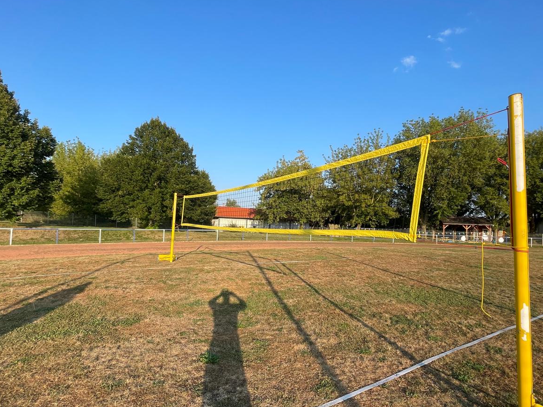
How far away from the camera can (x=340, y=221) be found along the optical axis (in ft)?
47.8

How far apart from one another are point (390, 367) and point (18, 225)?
3610 cm

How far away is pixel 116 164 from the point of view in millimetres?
40246

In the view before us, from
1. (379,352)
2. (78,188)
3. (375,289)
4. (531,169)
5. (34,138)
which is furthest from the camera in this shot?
(78,188)

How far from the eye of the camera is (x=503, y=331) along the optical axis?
528 centimetres

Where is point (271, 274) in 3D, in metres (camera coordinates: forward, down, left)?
(10.74, 2.55, -0.03)

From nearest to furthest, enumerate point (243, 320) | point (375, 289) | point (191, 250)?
point (243, 320) → point (375, 289) → point (191, 250)

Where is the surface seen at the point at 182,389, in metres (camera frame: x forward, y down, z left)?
(3.35, 2.09, 0.99)

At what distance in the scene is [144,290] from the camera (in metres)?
7.94

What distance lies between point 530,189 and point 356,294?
44347 mm

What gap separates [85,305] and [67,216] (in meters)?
46.8

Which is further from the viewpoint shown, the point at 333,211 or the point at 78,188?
the point at 78,188

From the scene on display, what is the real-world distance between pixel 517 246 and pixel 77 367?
16.9 ft

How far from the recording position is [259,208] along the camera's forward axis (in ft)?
41.6

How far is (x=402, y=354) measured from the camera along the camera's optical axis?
169 inches

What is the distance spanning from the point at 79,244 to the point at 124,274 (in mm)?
15125

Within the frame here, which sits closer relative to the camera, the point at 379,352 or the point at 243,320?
the point at 379,352

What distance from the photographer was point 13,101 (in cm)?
2927

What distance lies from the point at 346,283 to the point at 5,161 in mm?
30410

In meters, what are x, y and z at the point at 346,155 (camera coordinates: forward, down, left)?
(42.79, -6.51, -10.48)

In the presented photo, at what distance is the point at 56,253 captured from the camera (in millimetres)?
16525

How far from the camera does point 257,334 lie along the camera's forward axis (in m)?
5.07

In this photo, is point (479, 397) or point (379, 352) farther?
point (379, 352)
